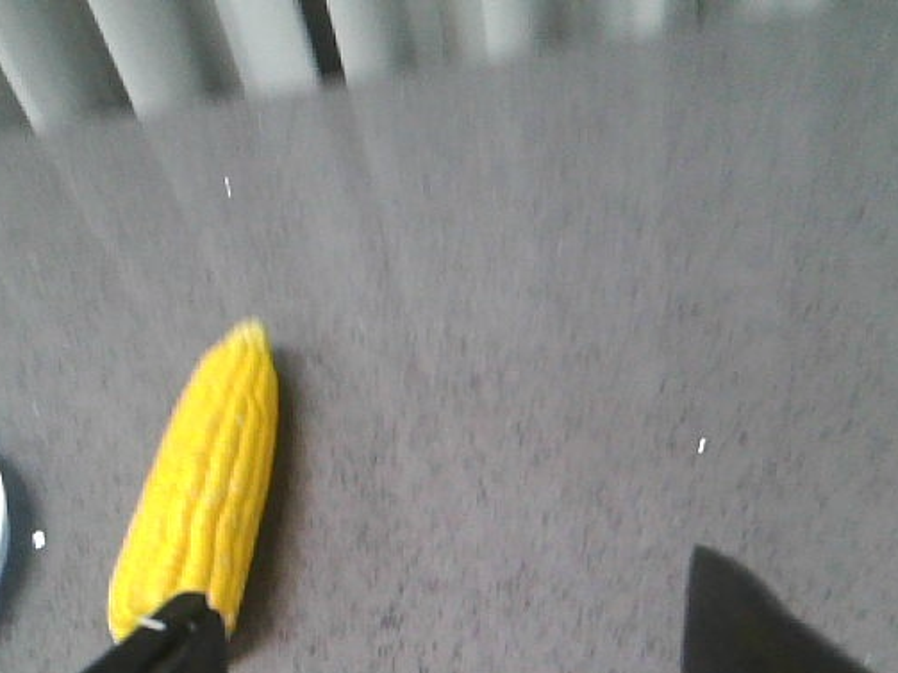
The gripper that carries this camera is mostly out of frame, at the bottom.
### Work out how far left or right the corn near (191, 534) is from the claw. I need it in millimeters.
The off-center distance of the corn near (191, 534) from the gripper centerline is 98 millimeters to the left.

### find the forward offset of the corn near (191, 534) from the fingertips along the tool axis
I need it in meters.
Looking down the gripper's axis, the fingertips are behind the corn near (191, 534) by 0.19 meters.

